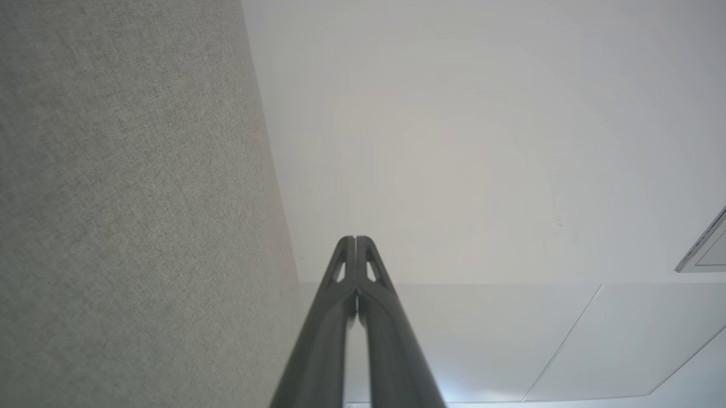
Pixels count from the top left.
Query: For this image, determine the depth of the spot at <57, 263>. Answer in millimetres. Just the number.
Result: 114
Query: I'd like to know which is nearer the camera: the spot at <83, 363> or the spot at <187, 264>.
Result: spot at <83, 363>
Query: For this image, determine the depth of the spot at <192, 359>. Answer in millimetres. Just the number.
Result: 198
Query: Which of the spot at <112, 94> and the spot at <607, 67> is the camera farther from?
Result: spot at <607, 67>
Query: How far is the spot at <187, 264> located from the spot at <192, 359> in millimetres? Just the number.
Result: 69
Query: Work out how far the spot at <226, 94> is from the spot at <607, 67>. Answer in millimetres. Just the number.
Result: 593
